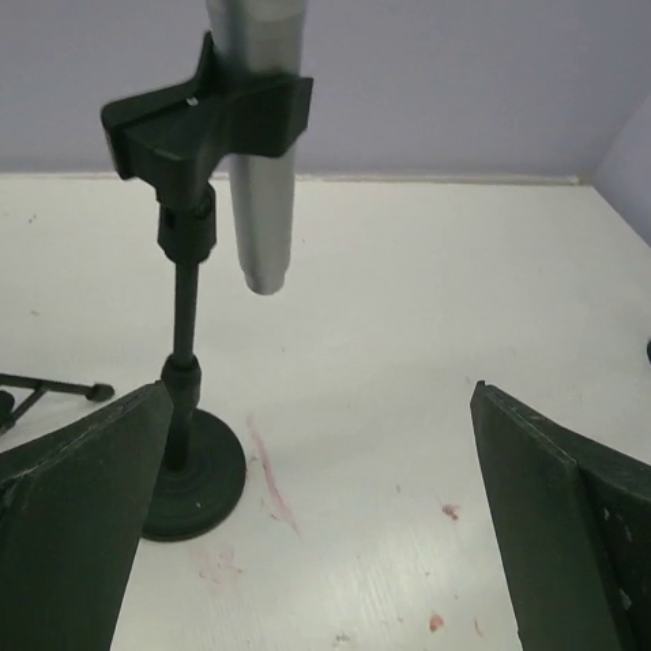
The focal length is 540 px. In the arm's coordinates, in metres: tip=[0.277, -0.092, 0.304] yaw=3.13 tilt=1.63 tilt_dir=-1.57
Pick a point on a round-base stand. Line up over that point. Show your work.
Round-base stand: at (195, 497)
Where the gripper would land: (218, 645)
Offset right in the picture: about -0.032 m
Offset up in the picture: about 0.093 m
Picture right, in the arm's axes = (cos(yaw), sin(yaw)) = (cos(3.13), sin(3.13)) = (-1.000, 0.012)
Picture up, in the arm's axes = (-sin(yaw), cos(yaw)) = (-0.012, -1.000)
Move = offset right * picture right + offset up * picture up = -0.032 * (-1.000, 0.012) + 0.093 * (-0.012, -1.000) = (0.031, -0.093) m
Target = tip + move = (0.277, -0.092) + (0.031, -0.093) = (0.308, -0.185) m
Distance to move = sqrt(0.031^2 + (-0.093)^2) = 0.098 m
Lined up already (within 0.02 m)? 0.098 >= 0.02, so no
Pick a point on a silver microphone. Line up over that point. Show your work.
Silver microphone: at (255, 30)
Where the gripper would land: (218, 645)
Offset right in the picture: about -0.038 m, after correcting for the viewing angle (in raw pixels, the point is right of the landing spot)
Offset up in the picture: about 0.120 m
Picture right, in the arm's axes = (cos(yaw), sin(yaw)) = (cos(3.13), sin(3.13)) = (-1.000, 0.012)
Picture up, in the arm's axes = (-sin(yaw), cos(yaw)) = (-0.012, -1.000)
Move = offset right * picture right + offset up * picture up = -0.038 * (-1.000, 0.012) + 0.120 * (-0.012, -1.000) = (0.037, -0.120) m
Target = tip + move = (0.277, -0.092) + (0.037, -0.120) = (0.314, -0.212) m
Distance to move = sqrt(0.037^2 + (-0.120)^2) = 0.126 m
Lined up already (within 0.02 m)? 0.126 >= 0.02, so no
